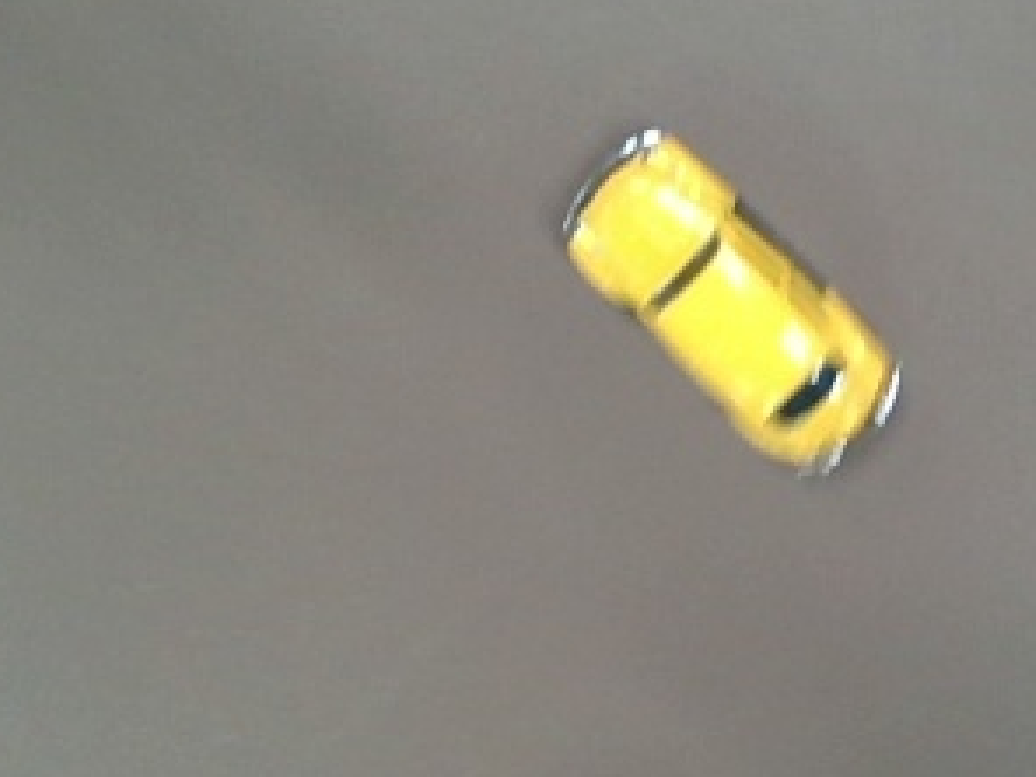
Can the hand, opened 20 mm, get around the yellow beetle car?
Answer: no
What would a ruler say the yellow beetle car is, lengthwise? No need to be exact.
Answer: 112 mm
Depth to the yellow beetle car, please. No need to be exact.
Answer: 389 mm
